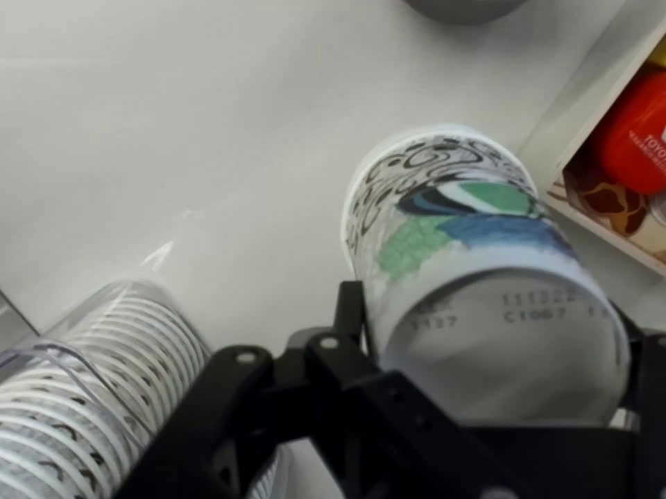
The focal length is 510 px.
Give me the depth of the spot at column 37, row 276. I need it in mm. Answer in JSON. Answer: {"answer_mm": 358}
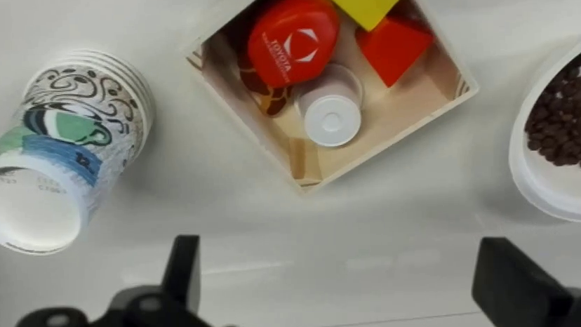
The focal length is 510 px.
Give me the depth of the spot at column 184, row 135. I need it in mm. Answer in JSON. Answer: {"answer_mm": 396}
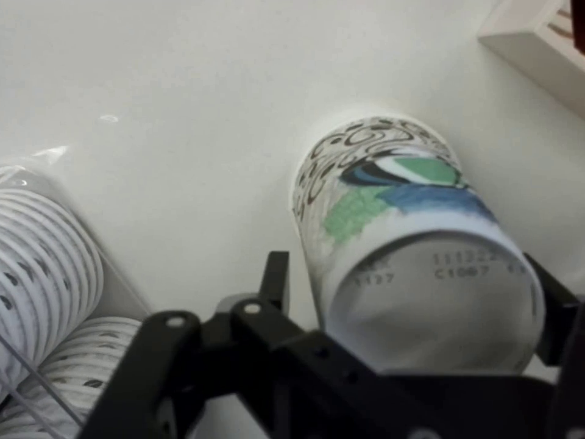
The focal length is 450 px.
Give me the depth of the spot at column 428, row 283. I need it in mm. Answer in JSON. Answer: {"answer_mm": 120}
